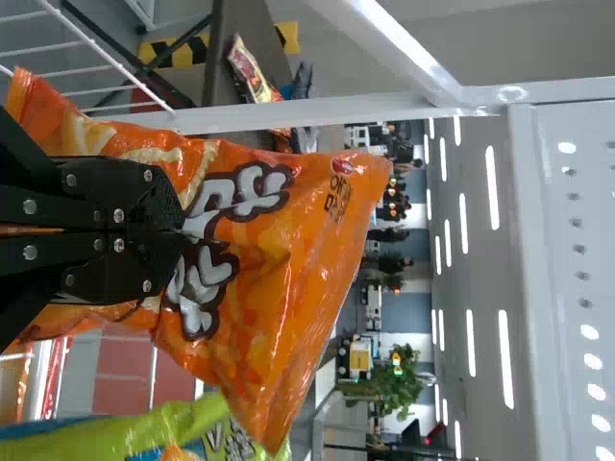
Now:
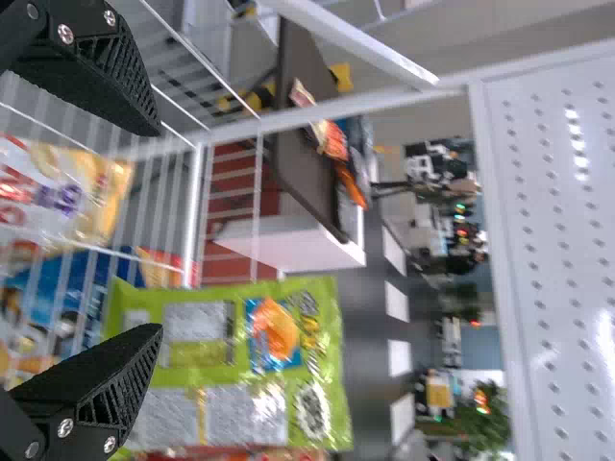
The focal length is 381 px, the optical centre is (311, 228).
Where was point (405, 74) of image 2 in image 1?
[423, 81]
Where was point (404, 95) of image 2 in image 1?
[409, 109]
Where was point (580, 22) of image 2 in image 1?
[539, 12]
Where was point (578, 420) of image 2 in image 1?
out of view
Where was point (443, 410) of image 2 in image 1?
[362, 373]
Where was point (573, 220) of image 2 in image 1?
out of view
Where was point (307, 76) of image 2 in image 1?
[249, 32]
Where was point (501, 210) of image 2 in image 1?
[552, 320]
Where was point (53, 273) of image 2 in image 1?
out of view
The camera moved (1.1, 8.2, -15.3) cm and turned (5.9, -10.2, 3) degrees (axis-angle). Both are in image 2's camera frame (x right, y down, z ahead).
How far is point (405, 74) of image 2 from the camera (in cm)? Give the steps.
In image 1: (423, 81)
Lens distortion: small
Corrected for the turn = (423, 81) rotated by (-5.9, 10.2, -3) degrees = (489, 109)
Parallax in x = 489 − 405 = 84 px
Pixels from centre = 489 − 311 = 178 px
Depth = (focal length × move right − pixels from centre × move ahead) / parallax = (381 × 1.1 − 178 × (-15.3)) / 84 = (419.1 − (-2723.4)) / 84 = 3142.5 / 84 = 37.4 cm
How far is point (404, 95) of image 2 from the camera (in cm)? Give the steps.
In image 1: (409, 109)
Lens distortion: small
Corrected for the turn = (409, 109) rotated by (-5.9, 10.2, -3) degrees = (476, 138)
Parallax in x = 476 − 404 = 72 px
Pixels from centre = 476 − 311 = 165 px
Depth = (focal length × move right − pixels from centre × move ahead) / parallax = (381 × 1.1 − 165 × (-15.3)) / 72 = (419.1 − (-2524.5)) / 72 = 2943.6 / 72 = 40.9 cm
